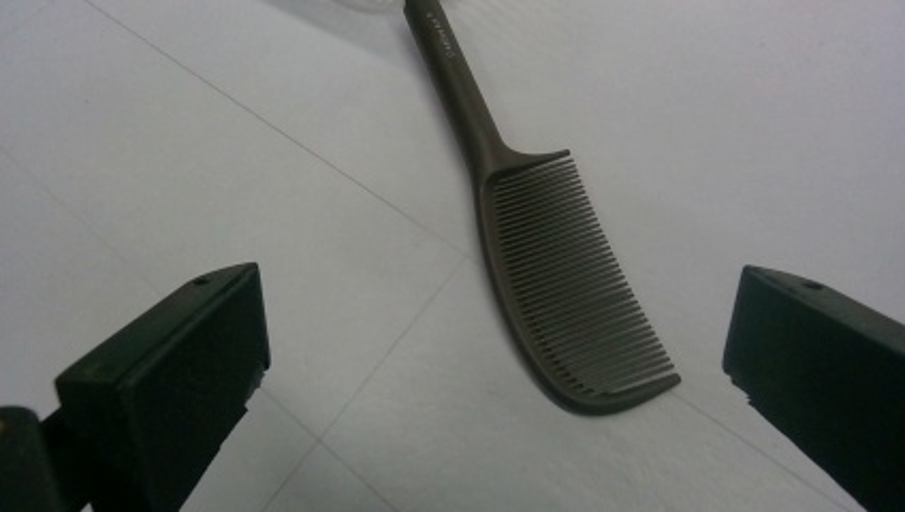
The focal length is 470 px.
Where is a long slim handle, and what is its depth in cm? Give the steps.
Pixel: (459, 80)
Edges: (441, 92), (472, 77)
Size in pixels = √((472 − 441)² + (92 − 77)²) = 34 px
Physical size ≈ 1.6 cm
Depth = focal length × physical size / size in pixels = 470 × 1.6 / 34 = 22.1 cm
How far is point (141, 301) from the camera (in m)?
0.20
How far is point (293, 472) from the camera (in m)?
0.17
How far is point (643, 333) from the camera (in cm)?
17.8
